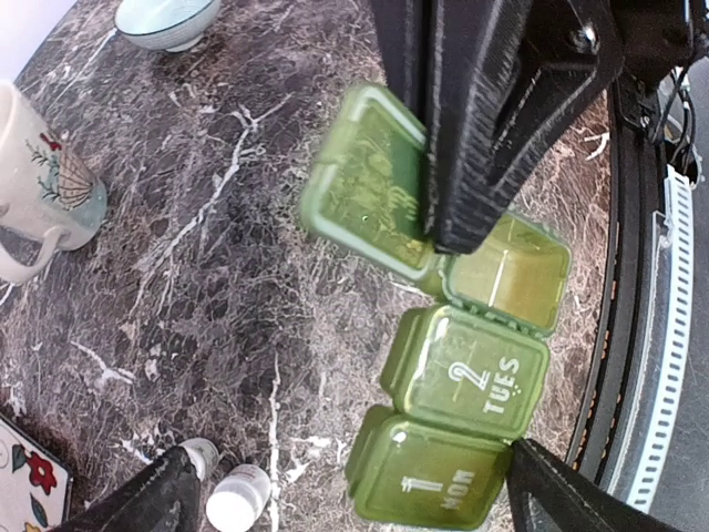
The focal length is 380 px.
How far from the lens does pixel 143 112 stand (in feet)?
1.001

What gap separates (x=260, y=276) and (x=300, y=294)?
0.032 m

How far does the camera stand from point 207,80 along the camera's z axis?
31.4cm

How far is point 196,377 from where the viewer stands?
0.833ft

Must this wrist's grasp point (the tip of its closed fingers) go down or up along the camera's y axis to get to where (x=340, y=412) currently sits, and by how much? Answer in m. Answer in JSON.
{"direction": "down", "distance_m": 0.047}

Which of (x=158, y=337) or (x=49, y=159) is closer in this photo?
(x=49, y=159)

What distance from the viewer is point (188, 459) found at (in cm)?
8.8

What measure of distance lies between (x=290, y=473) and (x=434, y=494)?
7.51 inches

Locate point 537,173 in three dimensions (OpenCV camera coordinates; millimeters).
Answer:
(169, -83, 298)

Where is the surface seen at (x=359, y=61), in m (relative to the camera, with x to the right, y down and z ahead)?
(0.013, -0.193, 0.321)

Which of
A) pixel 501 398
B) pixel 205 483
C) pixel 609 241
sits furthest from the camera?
pixel 609 241

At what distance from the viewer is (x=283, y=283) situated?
10.70 inches

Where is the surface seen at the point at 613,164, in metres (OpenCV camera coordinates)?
(0.267, -0.103, 0.305)

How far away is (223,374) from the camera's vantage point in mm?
255

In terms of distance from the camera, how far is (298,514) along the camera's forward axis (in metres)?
0.233

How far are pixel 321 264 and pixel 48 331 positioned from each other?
247 mm

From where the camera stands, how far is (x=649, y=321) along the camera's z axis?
26.7cm

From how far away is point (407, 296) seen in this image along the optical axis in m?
0.272

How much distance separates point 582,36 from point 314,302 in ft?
0.758

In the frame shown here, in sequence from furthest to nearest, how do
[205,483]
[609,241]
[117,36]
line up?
[117,36]
[609,241]
[205,483]

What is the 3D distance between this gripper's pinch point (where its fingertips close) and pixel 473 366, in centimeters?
4.2

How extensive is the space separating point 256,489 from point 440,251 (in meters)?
0.202

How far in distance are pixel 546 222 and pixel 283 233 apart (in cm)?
21.6

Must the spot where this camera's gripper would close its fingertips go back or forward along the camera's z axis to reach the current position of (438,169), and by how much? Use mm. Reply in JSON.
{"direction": "back", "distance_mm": 22}

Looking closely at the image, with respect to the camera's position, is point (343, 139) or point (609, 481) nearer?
point (343, 139)

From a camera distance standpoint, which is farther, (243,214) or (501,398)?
(243,214)

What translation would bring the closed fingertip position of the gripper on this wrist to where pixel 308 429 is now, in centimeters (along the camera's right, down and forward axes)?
(-2.8, 5.8, 15.6)
